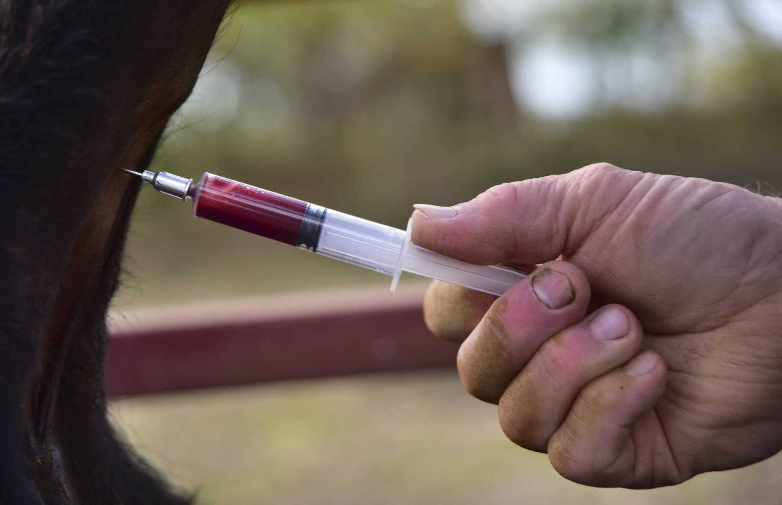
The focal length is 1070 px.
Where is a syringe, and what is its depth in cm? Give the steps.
Pixel: (325, 230)
Edges: (125, 171), (513, 284)
Apparent size = sqrt((513 - 125)^2 + (284 - 171)^2) = 404 px
Real size ≈ 13.3 cm
Depth = focal length * real size / apparent size = 1070 * 13.3 / 404 = 35.2 cm
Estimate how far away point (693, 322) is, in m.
0.366
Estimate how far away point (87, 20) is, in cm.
27.1
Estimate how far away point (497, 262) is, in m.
0.363
